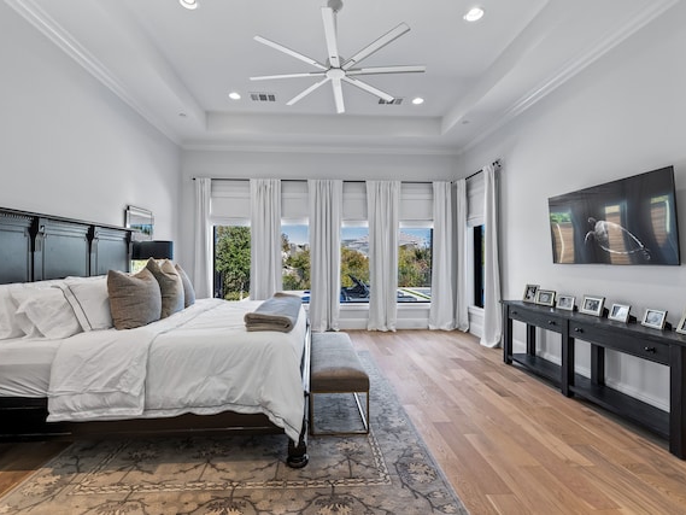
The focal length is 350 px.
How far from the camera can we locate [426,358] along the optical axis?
14.7 ft

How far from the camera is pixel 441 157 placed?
251 inches

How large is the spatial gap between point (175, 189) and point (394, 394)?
4659mm

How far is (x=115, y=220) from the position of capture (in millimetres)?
3889

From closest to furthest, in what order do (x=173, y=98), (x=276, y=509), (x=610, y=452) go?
(x=276, y=509) → (x=610, y=452) → (x=173, y=98)

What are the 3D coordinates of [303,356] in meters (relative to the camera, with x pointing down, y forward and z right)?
(0.77, 2.74, -0.31)

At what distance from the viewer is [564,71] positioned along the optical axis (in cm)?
373

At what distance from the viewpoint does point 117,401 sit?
2074 millimetres

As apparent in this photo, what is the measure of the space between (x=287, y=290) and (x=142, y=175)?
290 cm

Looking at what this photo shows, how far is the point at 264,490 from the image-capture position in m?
1.92

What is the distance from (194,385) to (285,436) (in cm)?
80

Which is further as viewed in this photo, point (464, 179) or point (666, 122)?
point (464, 179)

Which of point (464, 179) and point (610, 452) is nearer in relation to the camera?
point (610, 452)

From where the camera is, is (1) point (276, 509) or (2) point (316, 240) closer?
(1) point (276, 509)

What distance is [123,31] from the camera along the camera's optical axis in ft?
9.94

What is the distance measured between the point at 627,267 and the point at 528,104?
2.33 metres

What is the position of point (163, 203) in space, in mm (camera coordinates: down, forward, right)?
(-817, 5195, -2709)

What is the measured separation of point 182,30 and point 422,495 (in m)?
4.31

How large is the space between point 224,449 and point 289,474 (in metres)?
0.54

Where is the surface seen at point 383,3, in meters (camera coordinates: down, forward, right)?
(-2.25, 3.12, 0.36)

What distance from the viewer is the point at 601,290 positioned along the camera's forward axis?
346cm

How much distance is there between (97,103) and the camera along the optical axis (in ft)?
11.6

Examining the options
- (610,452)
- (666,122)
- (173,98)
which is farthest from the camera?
(173,98)
